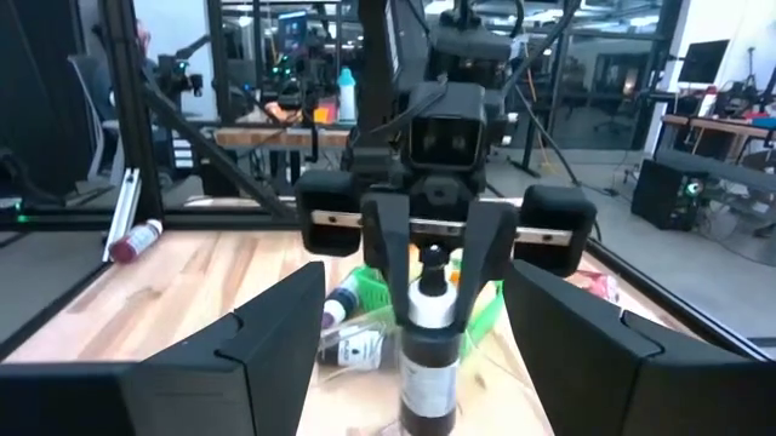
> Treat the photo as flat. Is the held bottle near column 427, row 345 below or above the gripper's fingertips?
below
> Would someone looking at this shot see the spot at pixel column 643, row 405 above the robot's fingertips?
no
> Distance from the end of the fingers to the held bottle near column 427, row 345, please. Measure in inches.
4.1
